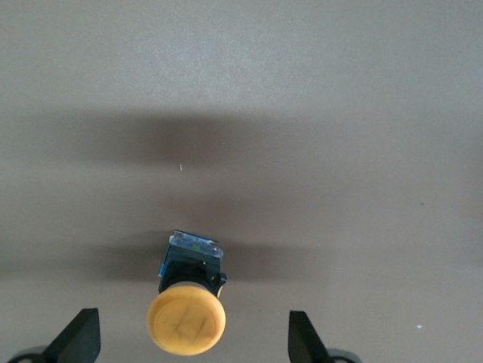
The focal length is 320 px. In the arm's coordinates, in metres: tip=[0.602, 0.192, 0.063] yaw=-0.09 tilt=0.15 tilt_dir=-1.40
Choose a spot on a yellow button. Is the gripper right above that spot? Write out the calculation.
Yellow button: at (186, 319)
Going straight down, the gripper lands at: (197, 319)
Gap right in the image ≈ -0.006 m
Gap up in the image ≈ 0.006 m
Image right, in the arm's axes = (cos(yaw), sin(yaw)) = (cos(-0.09), sin(-0.09)) = (0.996, -0.090)
Image up, in the arm's axes = (-sin(yaw), cos(yaw)) = (0.090, 0.996)
Move = gap right · image right + gap up · image up = -0.006 · (0.996, -0.090) + 0.006 · (0.090, 0.996) = (-0.005, 0.007) m
Target = tip + move = (0.602, 0.192) + (-0.005, 0.007) = (0.597, 0.199) m
Length of the move = √((-0.005)² + 0.007²) = 0.009 m
Lined up (within 0.02 m)? 0.009 < 0.02, so yes
